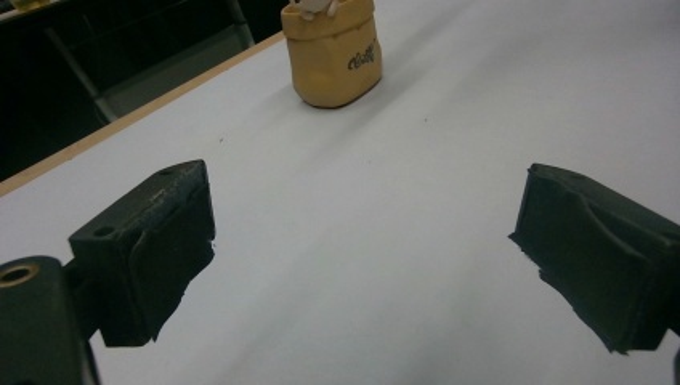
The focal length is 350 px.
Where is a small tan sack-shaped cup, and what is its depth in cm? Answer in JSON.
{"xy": [331, 36], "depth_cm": 26.5}
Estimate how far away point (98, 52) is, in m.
1.392
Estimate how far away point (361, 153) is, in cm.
24.8
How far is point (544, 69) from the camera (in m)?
0.278
